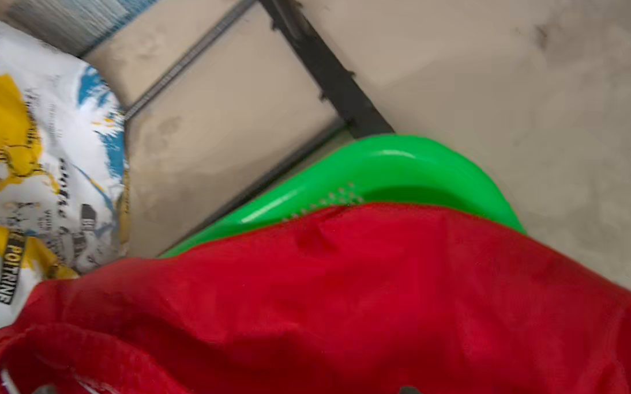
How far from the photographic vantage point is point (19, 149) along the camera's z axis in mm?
394

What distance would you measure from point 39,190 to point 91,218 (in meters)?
0.070

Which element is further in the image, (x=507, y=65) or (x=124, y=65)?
(x=124, y=65)

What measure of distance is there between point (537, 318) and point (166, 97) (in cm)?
41.3

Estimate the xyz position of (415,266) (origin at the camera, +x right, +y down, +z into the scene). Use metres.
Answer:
(0.053, 0.037, 0.242)

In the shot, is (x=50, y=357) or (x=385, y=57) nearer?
(x=50, y=357)

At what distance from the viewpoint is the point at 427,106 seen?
0.358 metres

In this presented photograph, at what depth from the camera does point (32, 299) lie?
29.8 cm

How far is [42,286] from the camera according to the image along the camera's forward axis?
0.999ft

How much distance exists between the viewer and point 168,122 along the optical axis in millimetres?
443

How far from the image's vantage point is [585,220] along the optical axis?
312 mm

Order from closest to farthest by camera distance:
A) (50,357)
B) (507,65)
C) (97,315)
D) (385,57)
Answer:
(50,357) → (97,315) → (507,65) → (385,57)

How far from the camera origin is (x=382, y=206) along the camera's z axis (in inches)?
9.69

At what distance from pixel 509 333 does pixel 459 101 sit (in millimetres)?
202

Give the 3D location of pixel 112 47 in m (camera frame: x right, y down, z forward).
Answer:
(-0.291, -0.202, 0.507)

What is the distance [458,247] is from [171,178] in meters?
0.315

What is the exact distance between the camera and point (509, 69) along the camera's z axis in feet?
1.138

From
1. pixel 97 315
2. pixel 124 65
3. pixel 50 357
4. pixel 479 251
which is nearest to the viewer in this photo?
pixel 479 251

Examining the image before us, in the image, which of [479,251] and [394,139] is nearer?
[479,251]

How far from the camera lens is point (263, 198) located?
277mm

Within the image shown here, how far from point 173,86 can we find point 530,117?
0.356m

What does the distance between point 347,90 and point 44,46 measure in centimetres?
35.8

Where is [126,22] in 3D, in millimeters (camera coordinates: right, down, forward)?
(-284, -247, 536)
